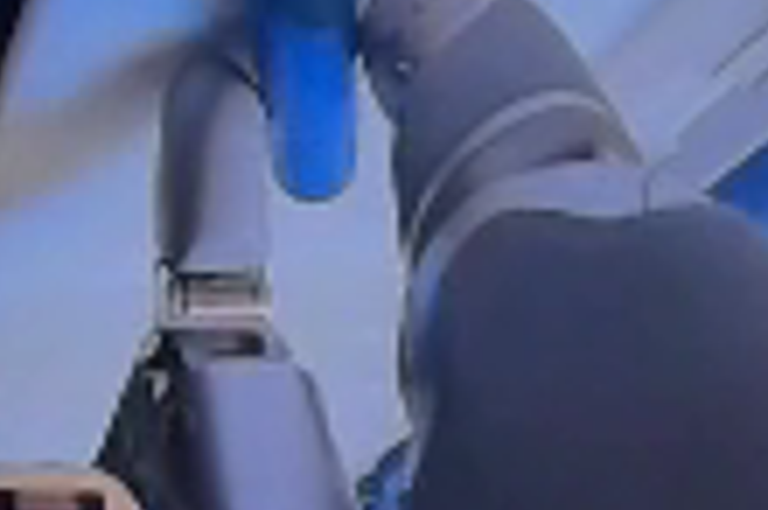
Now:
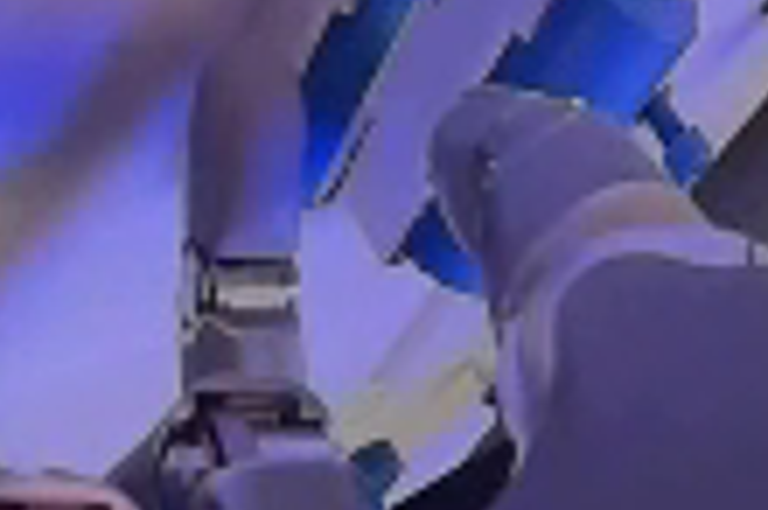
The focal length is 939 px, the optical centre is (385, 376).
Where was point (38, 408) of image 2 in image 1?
[338, 284]
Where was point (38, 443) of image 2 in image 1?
[319, 313]
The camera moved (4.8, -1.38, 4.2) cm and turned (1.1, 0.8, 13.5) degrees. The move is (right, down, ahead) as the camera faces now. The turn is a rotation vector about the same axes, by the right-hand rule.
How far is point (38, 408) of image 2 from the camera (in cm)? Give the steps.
In image 1: (338, 284)
Lens distortion: too large to triangulate
Depth ≈ 16.7 cm
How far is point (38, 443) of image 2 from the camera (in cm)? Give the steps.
In image 1: (319, 313)
Lens distortion: too large to triangulate
Depth ≈ 17.7 cm
